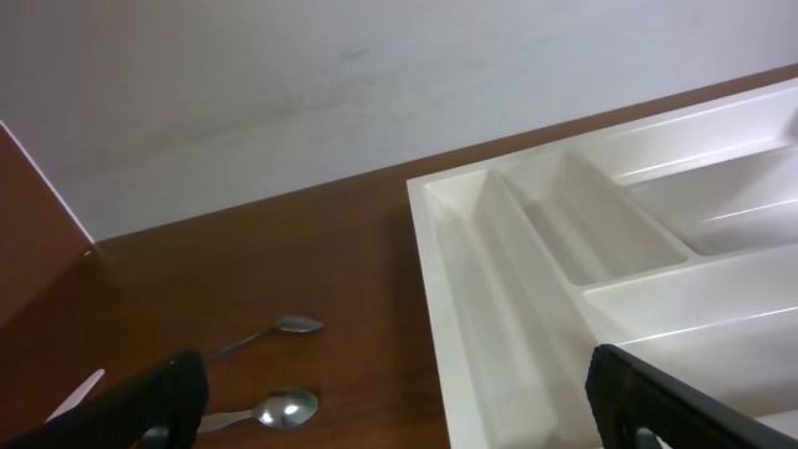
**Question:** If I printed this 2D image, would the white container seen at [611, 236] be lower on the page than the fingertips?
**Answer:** No.

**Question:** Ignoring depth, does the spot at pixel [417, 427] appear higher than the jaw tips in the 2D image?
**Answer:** No.

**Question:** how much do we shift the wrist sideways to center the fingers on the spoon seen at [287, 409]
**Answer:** Lining my fingers up with the spoon seen at [287, 409] takes a sideways move of 8 centimetres left.

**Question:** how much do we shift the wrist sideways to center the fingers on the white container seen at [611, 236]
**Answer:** Lining my fingers up with the white container seen at [611, 236] takes a sideways move of 18 centimetres right.

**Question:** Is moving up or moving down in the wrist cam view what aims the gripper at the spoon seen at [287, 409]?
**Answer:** In the wrist camera image, pointing straight at the spoon seen at [287, 409] requires the gripper to move down.

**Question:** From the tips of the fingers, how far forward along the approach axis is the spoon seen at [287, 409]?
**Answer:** The axial distance from the jaws to the spoon seen at [287, 409] is 12 centimetres.

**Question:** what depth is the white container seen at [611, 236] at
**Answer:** By my estimate, the white container seen at [611, 236] is 35 centimetres from the camera.

